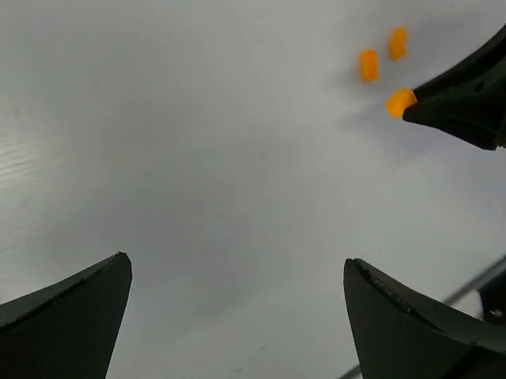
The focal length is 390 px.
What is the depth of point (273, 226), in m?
0.399
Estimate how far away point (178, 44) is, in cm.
34.1
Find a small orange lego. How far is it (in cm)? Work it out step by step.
Pixel: (397, 49)
Endpoints: (396, 59), (398, 28)
Span in the image = sqrt((398 - 396)**2 + (59 - 28)**2) = 31 px
True span ~ 3.7 cm
Depth = focal length * true span / span in the image = 390 * 3.7 / 31 = 46.5 cm
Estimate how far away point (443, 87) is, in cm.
31.6
